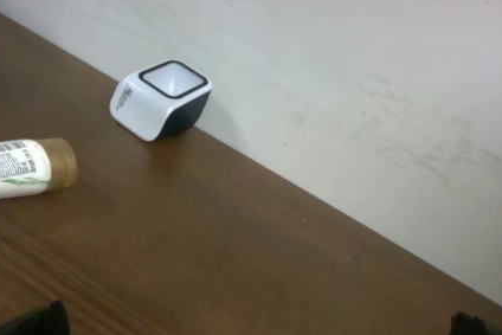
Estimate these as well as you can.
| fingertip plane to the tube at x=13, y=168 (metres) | 0.21 |
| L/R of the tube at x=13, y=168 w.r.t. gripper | left |
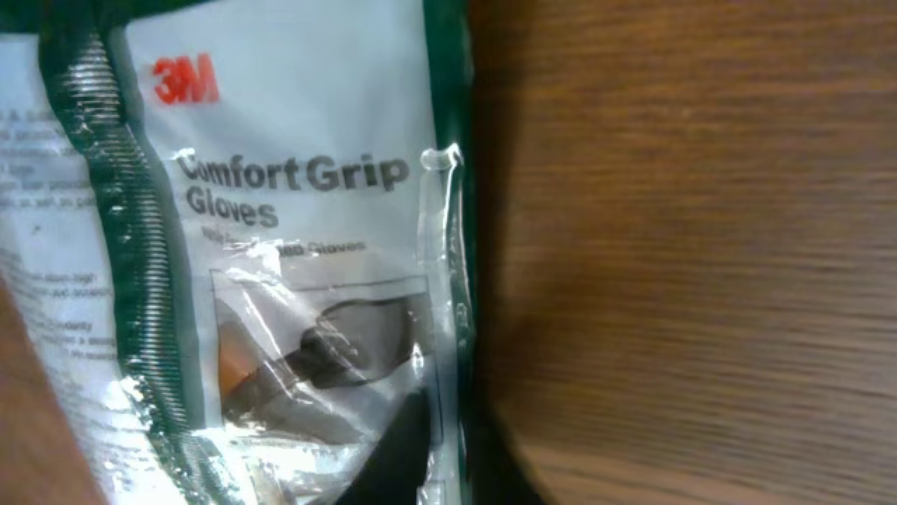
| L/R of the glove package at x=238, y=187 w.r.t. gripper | left |
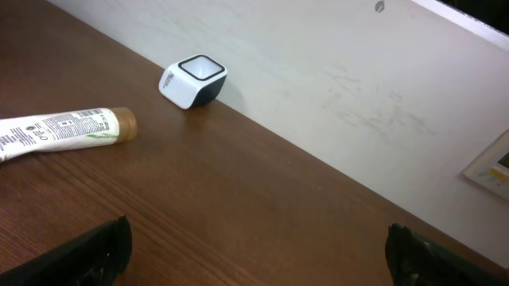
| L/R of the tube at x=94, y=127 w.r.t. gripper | left |
